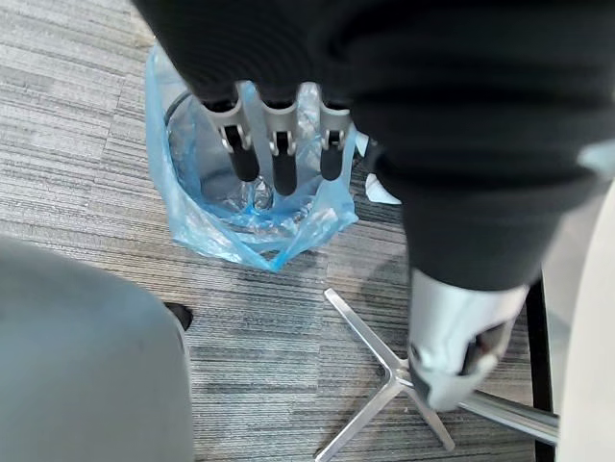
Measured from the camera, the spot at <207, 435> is 509 mm away.
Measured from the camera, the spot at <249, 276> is 590 mm away.
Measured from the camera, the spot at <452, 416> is 660 mm away.
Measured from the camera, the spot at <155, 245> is 539 mm away.
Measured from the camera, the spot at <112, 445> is 109 mm away.
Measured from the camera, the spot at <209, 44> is 67 mm away.
